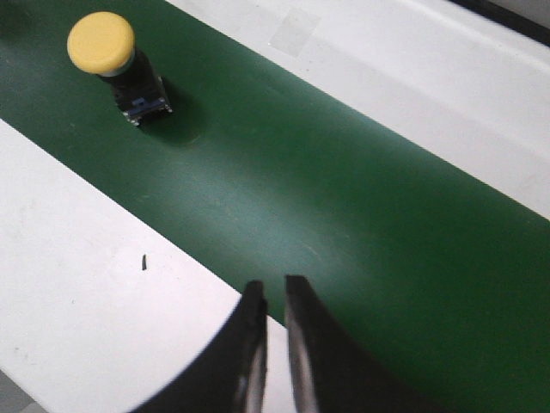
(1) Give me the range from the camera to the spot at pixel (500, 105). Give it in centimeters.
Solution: 36 cm
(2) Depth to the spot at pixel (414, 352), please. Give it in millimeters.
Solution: 253 mm
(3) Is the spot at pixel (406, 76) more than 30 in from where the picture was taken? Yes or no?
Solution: No
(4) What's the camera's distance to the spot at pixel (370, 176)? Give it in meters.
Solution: 0.28 m
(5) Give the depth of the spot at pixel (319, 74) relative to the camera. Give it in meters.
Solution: 0.38 m
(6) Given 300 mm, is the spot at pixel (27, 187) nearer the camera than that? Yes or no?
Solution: No
